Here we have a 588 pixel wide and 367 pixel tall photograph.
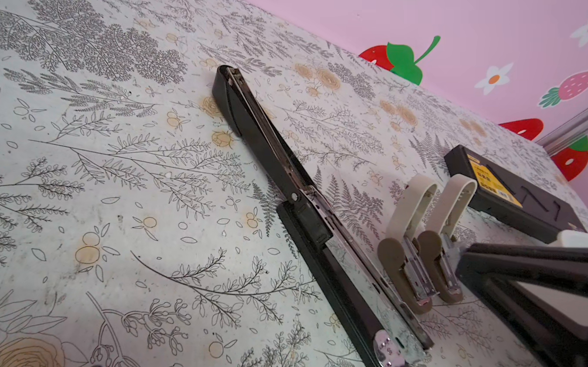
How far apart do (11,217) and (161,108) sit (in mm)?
139

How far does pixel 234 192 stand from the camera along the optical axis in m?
0.240

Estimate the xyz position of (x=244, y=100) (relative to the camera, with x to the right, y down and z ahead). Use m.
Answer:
(-0.048, -0.069, 0.270)

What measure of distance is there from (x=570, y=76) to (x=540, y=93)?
0.047m

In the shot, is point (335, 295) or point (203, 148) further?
point (203, 148)

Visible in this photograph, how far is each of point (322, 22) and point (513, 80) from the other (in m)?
0.423

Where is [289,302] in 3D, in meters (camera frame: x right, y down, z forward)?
(-0.005, 0.082, 0.209)

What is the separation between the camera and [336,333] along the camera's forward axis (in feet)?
0.705

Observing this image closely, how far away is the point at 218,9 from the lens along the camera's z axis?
1.312 ft

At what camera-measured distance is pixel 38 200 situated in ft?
0.522

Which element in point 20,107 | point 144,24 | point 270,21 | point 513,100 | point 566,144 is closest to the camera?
point 20,107

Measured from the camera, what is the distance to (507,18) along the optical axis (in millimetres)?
590

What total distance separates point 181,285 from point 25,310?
0.266 ft

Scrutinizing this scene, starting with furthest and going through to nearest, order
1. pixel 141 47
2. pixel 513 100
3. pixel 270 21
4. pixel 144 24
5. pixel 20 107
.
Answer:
1. pixel 513 100
2. pixel 270 21
3. pixel 144 24
4. pixel 141 47
5. pixel 20 107

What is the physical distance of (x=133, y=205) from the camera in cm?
18.9

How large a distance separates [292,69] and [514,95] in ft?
1.817

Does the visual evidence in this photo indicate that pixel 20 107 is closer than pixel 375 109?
Yes

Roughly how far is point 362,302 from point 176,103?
22.5cm

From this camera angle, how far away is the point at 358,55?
0.592m

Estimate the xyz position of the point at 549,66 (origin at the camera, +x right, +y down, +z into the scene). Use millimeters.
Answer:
(486, -206, 672)

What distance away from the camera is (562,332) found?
16.3 cm

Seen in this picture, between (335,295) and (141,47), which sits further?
(141,47)

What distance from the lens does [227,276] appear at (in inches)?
7.68
